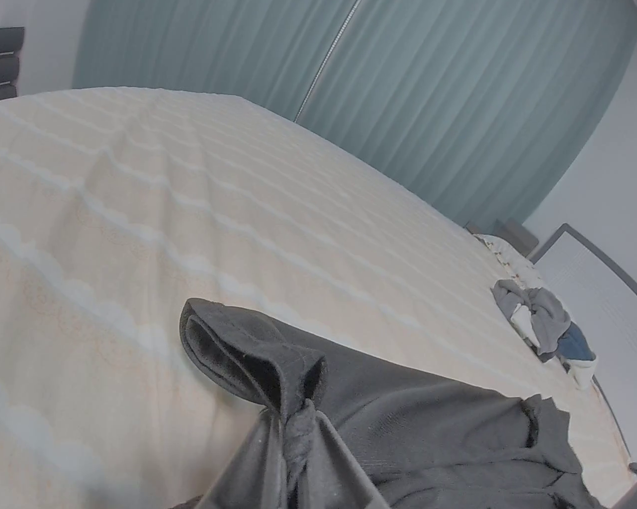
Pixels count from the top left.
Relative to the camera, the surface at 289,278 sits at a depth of 23 centimeters.
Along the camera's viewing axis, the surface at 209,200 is 26 centimeters out.
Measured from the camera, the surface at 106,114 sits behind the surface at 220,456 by 22 centimeters.
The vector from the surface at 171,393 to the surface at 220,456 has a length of 4 centimeters.
